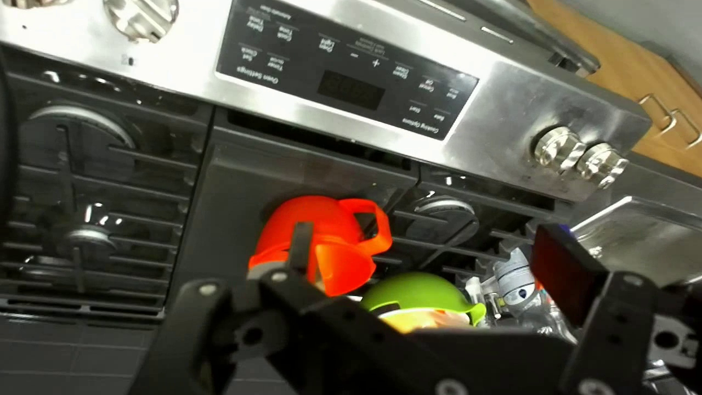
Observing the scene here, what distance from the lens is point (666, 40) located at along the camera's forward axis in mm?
1502

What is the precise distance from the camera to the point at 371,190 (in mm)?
483

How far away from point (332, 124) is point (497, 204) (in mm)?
253

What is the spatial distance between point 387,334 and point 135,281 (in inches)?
25.30

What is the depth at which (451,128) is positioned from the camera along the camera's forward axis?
0.45 meters

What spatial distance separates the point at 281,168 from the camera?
43.8 cm

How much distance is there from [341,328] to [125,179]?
432mm

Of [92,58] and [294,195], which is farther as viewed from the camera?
[294,195]

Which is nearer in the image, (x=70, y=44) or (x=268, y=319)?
(x=268, y=319)

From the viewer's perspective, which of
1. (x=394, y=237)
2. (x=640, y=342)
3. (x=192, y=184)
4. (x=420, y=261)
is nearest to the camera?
(x=640, y=342)

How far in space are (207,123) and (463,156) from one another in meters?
0.28

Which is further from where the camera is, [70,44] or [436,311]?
[436,311]

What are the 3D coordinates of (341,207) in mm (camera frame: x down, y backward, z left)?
(11, -484, 11)

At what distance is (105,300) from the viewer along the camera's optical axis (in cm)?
67.0

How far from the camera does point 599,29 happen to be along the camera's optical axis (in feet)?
4.49

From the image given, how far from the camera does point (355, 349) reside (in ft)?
0.27

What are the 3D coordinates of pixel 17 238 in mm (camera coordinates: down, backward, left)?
(52, -510, 423)

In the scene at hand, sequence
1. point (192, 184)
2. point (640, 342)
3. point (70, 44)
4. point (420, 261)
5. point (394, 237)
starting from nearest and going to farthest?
point (640, 342)
point (70, 44)
point (192, 184)
point (394, 237)
point (420, 261)

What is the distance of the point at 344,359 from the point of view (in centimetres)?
8.5

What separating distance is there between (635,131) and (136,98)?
54.5 cm

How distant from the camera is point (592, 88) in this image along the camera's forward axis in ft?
1.48

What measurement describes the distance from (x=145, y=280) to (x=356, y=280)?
34.0cm

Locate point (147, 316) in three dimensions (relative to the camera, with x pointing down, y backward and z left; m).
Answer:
(0.214, -0.723, 0.366)
